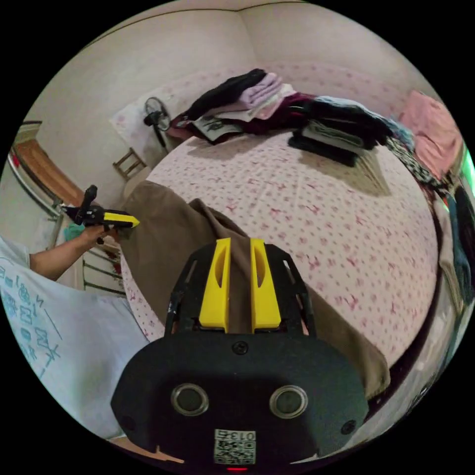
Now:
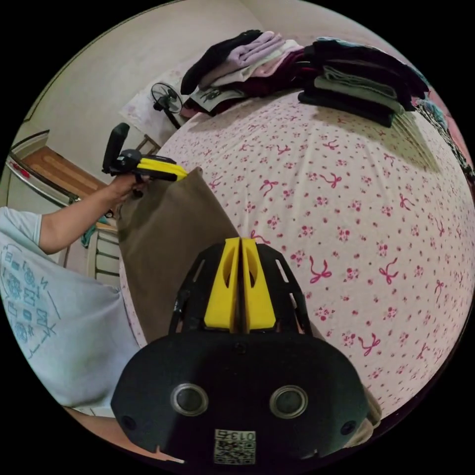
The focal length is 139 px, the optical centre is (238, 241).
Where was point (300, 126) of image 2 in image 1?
[291, 168]
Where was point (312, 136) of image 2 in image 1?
[300, 178]
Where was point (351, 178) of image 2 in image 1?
[325, 208]
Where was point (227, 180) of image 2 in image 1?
[242, 206]
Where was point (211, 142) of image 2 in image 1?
[219, 171]
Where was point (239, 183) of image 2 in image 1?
[253, 209]
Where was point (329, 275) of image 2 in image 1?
[318, 263]
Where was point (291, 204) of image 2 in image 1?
[291, 225]
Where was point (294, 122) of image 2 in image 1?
[286, 164]
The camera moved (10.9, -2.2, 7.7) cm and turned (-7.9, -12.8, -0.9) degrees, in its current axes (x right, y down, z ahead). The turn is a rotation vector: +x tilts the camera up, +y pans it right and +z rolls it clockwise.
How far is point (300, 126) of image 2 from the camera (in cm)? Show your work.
In image 1: (291, 168)
Lens distortion: too large to triangulate
Depth ≈ 21.6 cm
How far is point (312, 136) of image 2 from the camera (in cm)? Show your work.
In image 1: (300, 178)
Lens distortion: too large to triangulate
Depth ≈ 19.5 cm
